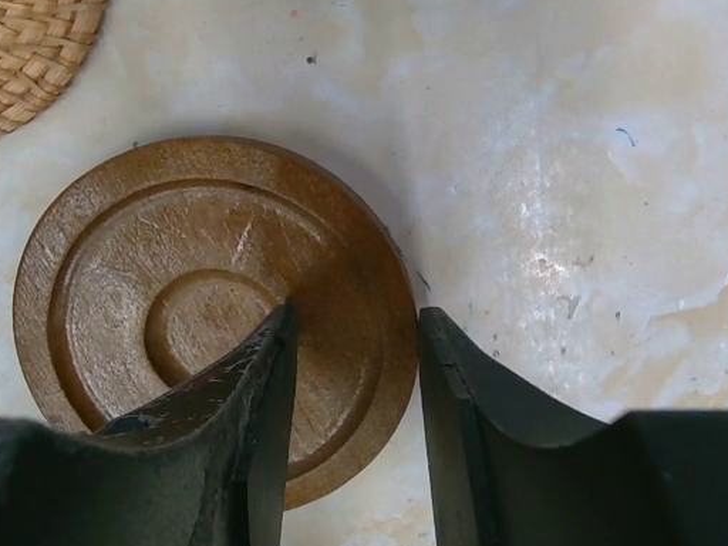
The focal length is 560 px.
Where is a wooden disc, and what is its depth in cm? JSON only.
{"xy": [169, 250], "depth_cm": 14.3}
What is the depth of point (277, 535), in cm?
10.8
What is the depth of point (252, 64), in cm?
14.2
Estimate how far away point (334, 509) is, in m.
0.17
